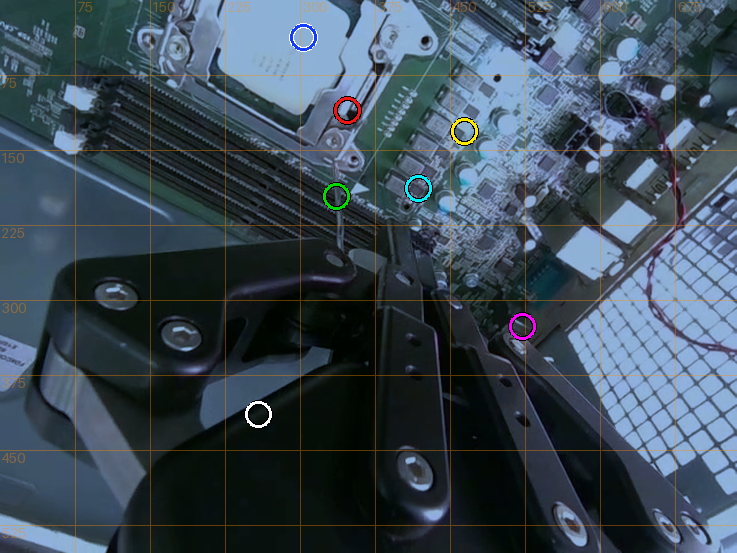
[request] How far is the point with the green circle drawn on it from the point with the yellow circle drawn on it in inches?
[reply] 2.4
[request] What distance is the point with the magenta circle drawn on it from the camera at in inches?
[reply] 8.5
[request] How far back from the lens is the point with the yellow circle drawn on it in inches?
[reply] 7.6
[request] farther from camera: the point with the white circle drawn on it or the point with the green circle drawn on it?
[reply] point with the green circle drawn on it
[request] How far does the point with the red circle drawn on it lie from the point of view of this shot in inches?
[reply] 7.3
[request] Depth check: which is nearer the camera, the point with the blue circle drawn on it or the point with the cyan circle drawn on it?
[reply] point with the blue circle drawn on it
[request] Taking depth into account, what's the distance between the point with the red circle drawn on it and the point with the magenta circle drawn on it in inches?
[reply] 5.0
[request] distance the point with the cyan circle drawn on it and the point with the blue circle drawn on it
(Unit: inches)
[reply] 3.1
